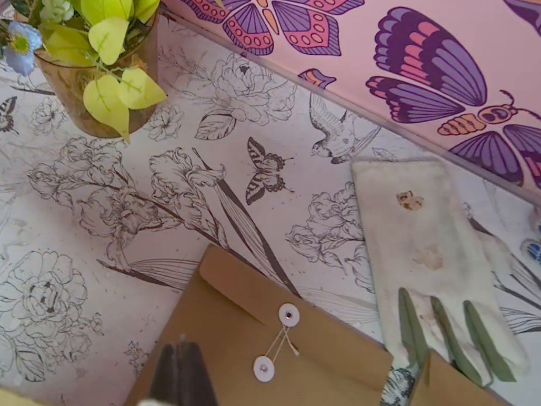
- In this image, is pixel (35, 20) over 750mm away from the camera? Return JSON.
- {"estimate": false}
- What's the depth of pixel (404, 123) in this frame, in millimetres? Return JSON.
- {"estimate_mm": 604}
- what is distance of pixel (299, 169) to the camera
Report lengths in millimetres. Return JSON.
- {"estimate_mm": 529}
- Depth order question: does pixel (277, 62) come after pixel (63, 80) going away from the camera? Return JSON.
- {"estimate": true}
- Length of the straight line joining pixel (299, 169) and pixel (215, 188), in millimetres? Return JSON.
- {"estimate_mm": 123}
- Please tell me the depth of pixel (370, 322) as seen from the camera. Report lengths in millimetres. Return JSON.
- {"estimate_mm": 490}
